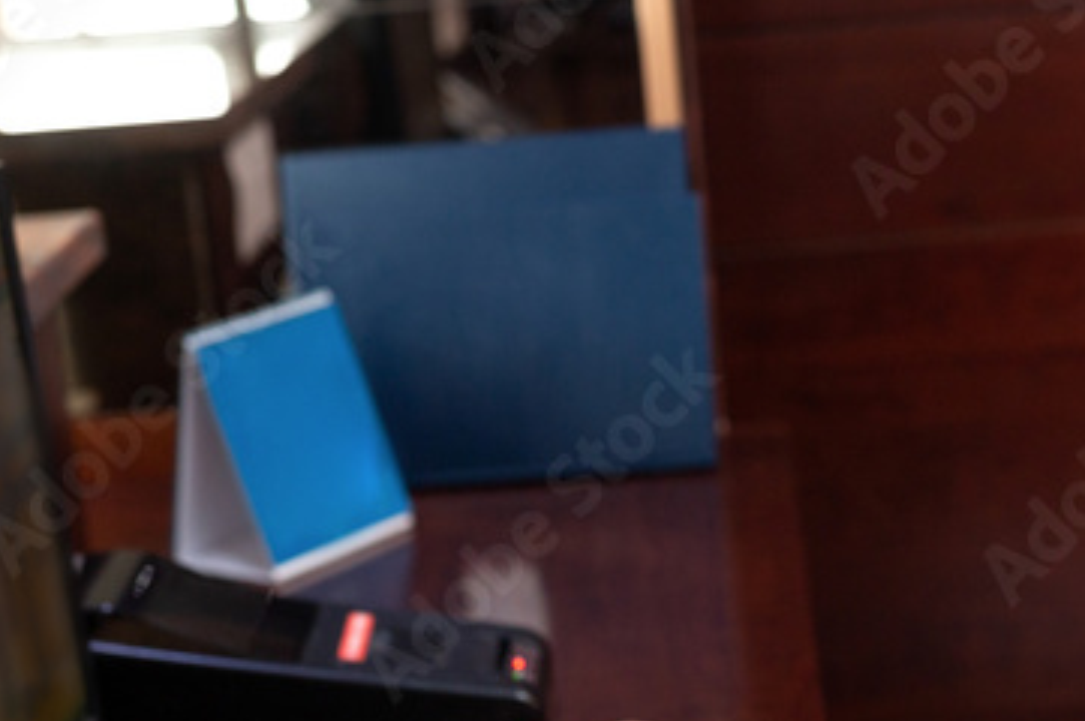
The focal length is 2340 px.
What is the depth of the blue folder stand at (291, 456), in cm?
208.8
